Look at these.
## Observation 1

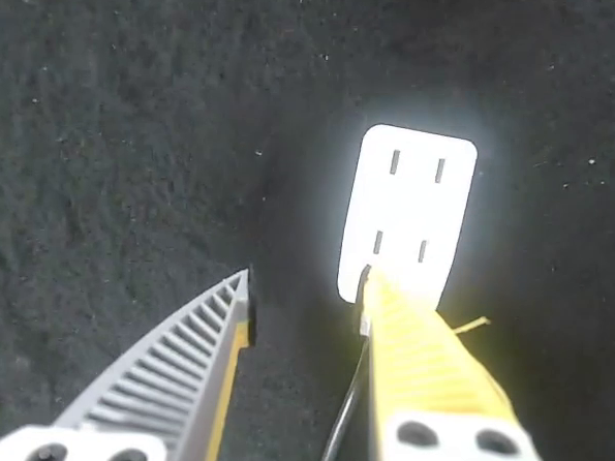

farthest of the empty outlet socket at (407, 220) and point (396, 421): the empty outlet socket at (407, 220)
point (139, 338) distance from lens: 14.4 cm
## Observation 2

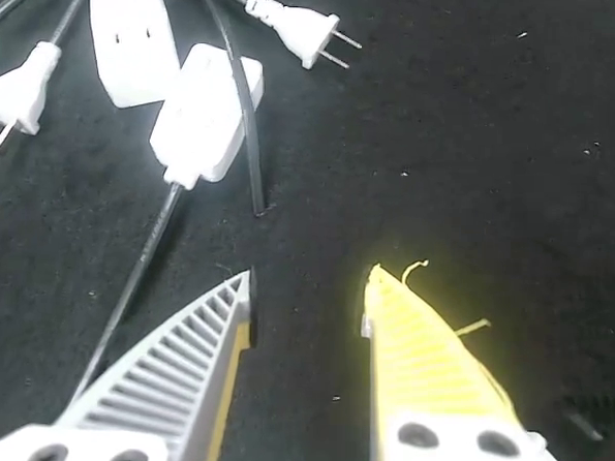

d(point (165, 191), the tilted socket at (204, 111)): 3.5 cm
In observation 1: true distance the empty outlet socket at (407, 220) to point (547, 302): 5.0 cm
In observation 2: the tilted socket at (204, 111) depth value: 17.1 cm
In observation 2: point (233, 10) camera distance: 21.0 cm
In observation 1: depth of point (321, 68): 14.3 cm
